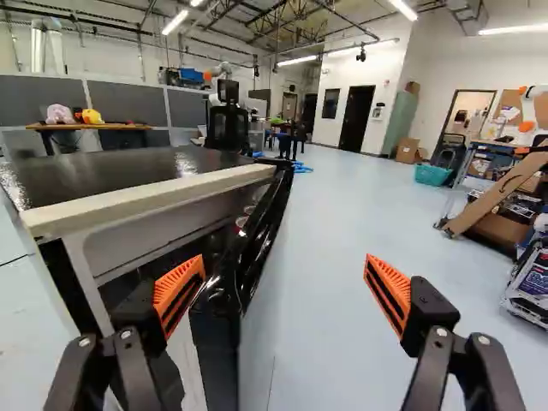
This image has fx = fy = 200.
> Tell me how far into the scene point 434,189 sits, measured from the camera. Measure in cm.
Depth: 357.7 centimetres.
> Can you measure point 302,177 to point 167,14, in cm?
Approximately 601.2 centimetres.
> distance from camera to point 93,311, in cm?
Roughly 26.4 centimetres.
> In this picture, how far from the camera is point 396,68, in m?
Close to 5.250 metres.
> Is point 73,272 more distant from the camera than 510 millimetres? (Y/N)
N
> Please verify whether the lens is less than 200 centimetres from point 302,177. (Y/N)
N
